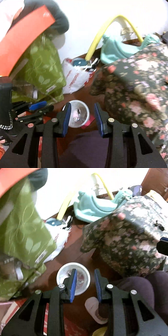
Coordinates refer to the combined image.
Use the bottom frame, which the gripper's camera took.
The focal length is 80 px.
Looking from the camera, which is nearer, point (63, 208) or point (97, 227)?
point (97, 227)

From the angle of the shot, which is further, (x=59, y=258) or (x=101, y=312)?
(x=59, y=258)

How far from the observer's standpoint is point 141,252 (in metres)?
0.247

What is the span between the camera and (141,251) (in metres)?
0.246

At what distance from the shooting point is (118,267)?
39.0 centimetres

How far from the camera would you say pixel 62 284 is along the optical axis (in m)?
0.081

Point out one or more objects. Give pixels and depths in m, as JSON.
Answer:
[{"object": "white round paper cup", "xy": [82, 276], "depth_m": 0.533}, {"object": "bare brown wooden floor", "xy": [75, 245], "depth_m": 0.703}]

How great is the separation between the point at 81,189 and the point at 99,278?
70.0cm

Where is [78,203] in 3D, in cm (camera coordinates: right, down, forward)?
(-5.3, -45.6, 65.2)

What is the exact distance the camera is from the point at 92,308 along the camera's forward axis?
0.430 meters

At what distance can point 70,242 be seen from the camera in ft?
2.327

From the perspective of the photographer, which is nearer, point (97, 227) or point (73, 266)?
point (97, 227)

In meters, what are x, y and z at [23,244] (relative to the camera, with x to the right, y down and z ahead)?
(-0.157, -0.018, 0.163)

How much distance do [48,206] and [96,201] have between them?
43.9 centimetres

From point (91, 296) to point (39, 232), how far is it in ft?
1.904

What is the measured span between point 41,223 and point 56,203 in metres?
0.598

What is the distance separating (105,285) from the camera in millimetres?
79

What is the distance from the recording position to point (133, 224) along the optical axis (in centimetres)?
21.6
